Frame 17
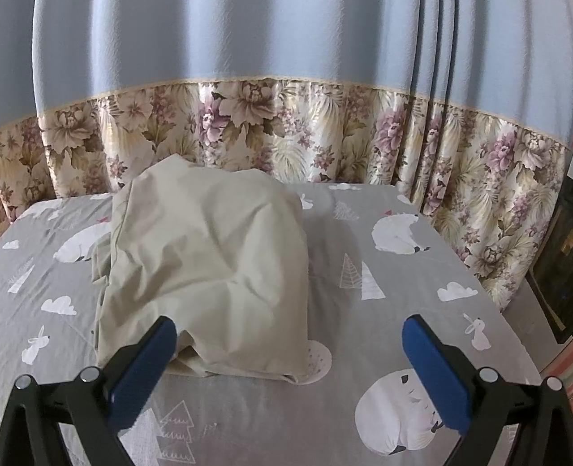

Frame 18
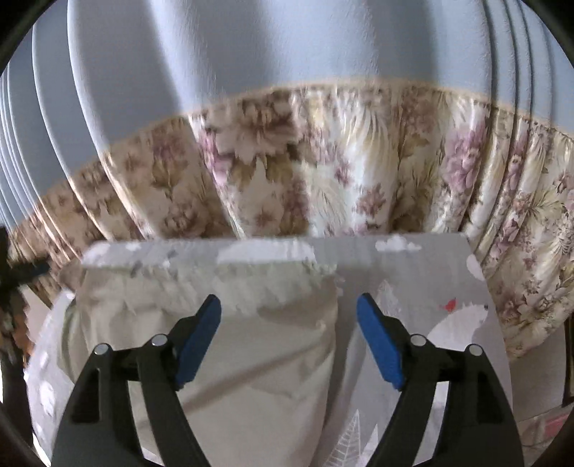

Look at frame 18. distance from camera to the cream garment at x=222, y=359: 222 mm
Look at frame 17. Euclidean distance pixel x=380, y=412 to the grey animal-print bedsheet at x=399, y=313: 141 mm
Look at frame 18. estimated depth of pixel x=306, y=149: 386 mm
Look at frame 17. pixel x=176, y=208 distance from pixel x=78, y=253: 276 mm
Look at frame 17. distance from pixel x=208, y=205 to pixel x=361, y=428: 283 mm
